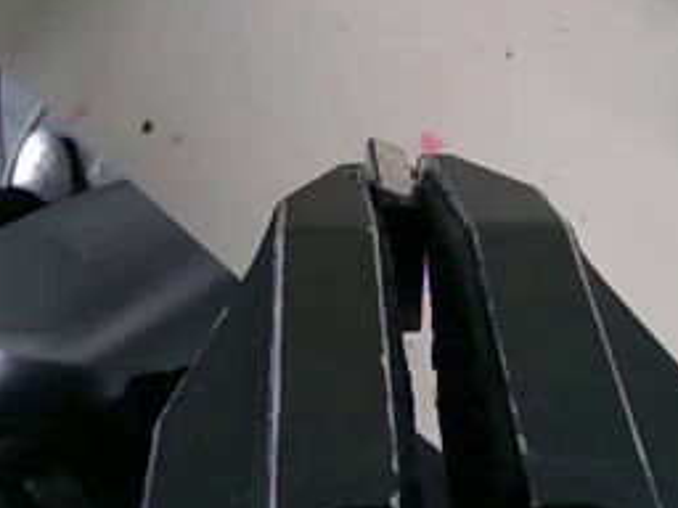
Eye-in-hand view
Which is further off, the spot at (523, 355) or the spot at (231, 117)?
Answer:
spot at (231, 117)
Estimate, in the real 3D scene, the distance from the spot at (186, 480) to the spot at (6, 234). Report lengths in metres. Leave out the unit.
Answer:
0.413
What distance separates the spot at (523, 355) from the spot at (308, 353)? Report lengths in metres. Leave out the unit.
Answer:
0.014
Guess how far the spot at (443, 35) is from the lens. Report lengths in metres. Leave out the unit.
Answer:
0.199
